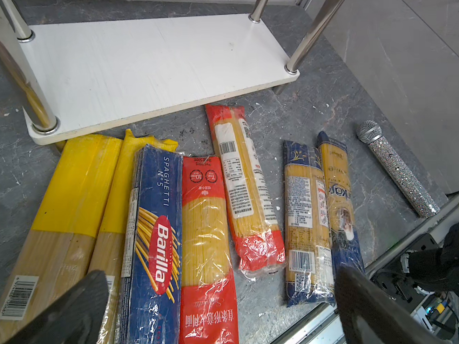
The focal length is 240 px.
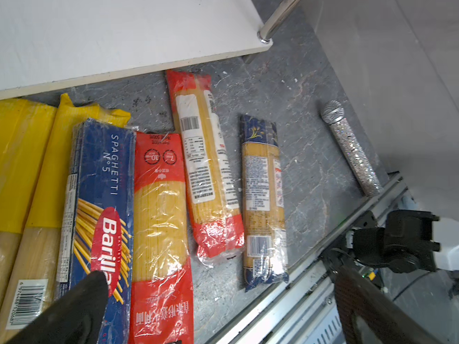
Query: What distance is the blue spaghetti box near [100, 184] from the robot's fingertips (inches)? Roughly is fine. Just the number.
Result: 8
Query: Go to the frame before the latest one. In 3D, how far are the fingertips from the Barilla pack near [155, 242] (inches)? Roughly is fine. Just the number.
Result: 8
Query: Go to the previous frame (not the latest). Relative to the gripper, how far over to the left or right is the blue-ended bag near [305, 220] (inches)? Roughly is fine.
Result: right: 6
